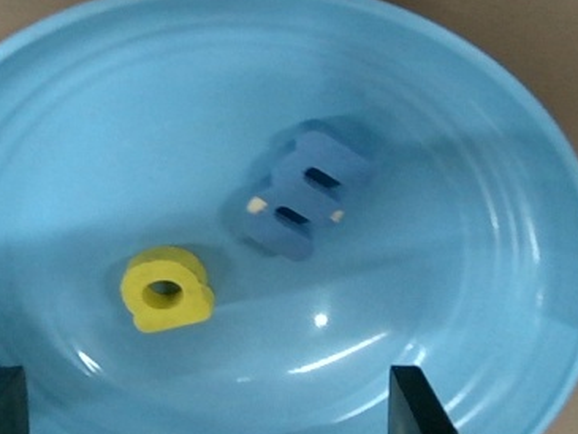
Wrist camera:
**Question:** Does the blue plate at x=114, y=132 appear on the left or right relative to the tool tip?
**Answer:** left

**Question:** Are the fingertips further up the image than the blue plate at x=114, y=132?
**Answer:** no

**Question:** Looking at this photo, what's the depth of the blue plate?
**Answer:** 16.4cm

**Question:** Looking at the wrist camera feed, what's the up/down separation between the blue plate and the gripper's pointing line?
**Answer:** 6.6cm up

